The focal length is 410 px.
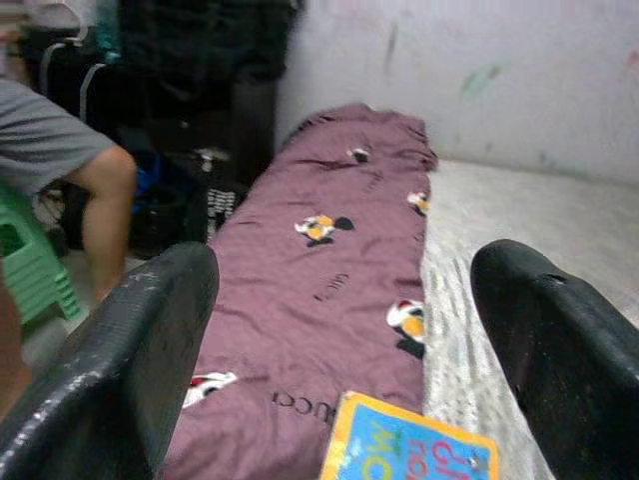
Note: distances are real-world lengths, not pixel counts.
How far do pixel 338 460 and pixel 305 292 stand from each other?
0.299m

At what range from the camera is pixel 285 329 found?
0.596m

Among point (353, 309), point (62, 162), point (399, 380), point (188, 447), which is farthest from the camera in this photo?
point (62, 162)

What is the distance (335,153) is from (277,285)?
2.023 ft

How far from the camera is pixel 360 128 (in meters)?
1.308

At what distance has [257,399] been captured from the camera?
0.445 m

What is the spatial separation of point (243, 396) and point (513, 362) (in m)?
0.410

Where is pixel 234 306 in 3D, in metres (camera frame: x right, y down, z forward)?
(-0.138, 0.102, 0.629)

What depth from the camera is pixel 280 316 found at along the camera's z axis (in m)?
0.619

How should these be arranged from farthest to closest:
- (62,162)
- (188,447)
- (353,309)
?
(62,162)
(353,309)
(188,447)

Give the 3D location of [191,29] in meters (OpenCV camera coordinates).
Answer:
(-0.334, -0.531, 1.026)

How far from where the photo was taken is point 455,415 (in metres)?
0.516

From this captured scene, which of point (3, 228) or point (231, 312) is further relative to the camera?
point (3, 228)

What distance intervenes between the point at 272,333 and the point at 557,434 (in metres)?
0.536

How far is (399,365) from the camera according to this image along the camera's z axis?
1.807 feet

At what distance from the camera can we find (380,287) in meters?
0.703

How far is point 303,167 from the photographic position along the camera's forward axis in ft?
3.701

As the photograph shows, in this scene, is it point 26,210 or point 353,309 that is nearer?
point 353,309

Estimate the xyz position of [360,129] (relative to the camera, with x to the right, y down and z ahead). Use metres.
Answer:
(0.119, -0.352, 1.303)

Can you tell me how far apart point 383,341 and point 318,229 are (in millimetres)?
341

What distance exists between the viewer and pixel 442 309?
699 mm

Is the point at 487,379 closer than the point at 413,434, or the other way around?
the point at 413,434

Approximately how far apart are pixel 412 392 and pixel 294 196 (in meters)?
0.587
